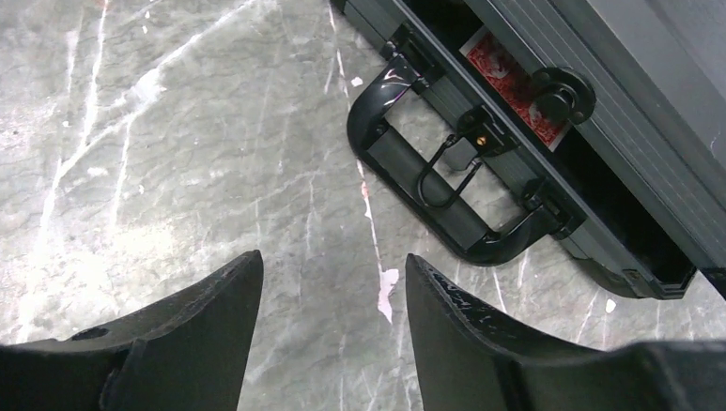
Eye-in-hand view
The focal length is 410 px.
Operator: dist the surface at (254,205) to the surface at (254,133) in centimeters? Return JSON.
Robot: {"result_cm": 4.3}
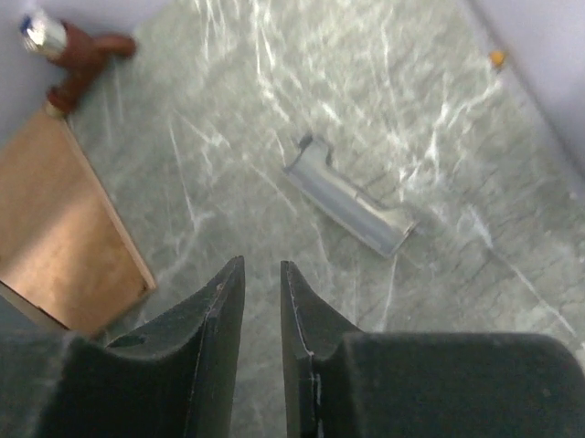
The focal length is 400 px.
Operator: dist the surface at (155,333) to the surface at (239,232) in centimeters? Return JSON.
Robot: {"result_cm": 25.4}
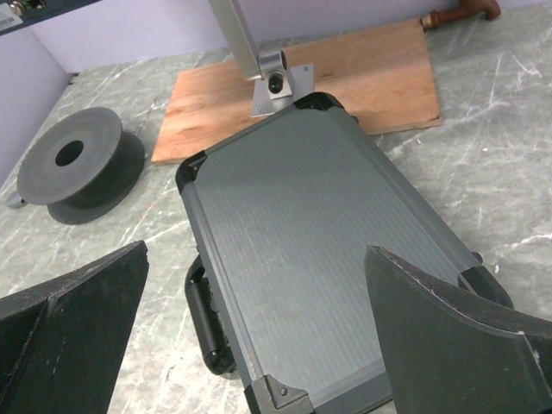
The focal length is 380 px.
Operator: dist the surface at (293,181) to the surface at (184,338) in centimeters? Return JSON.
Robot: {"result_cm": 23.0}
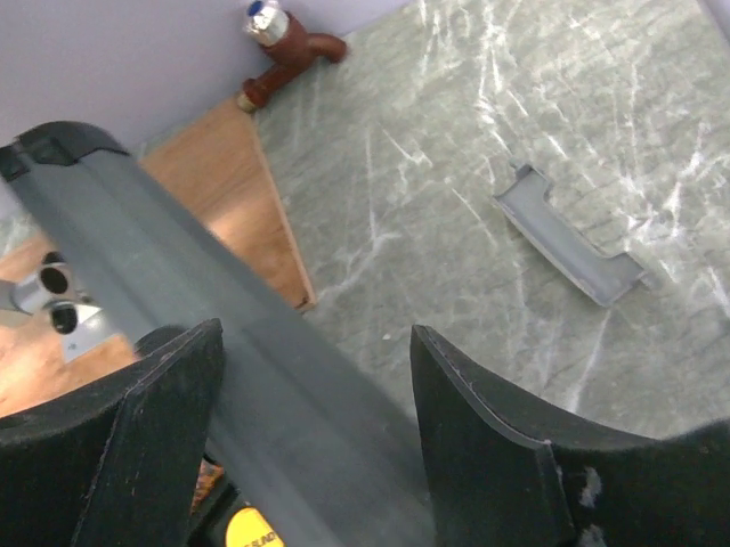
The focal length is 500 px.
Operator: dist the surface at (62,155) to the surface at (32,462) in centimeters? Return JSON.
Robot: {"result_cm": 17.3}
